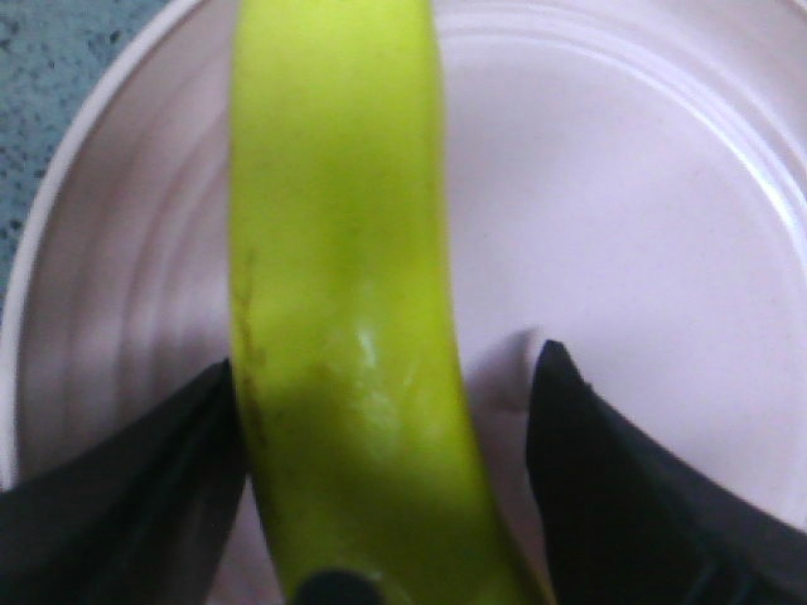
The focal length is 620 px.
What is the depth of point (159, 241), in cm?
12.5
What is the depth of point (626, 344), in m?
0.145
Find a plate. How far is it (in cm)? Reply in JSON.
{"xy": [631, 228], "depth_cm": 14.7}
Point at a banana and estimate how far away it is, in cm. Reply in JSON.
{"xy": [334, 252], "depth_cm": 9.7}
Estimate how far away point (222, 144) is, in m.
0.127
